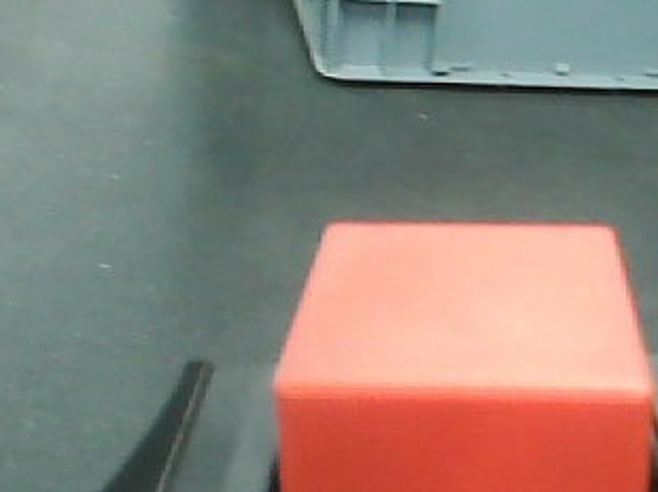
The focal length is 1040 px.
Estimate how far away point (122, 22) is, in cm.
86.1
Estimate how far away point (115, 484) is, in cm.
8.9
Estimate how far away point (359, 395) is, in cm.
8.7
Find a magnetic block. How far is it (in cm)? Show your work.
Position in the image: (465, 457)
Edge pixels: (279, 450), (654, 450)
Size in pixels = 654 - 279 = 375 px
Physical size ≈ 3.2 cm
Distance from the camera = focal length * physical size / size in pixels = 1040 * 3.2 / 375 = 8.9 cm
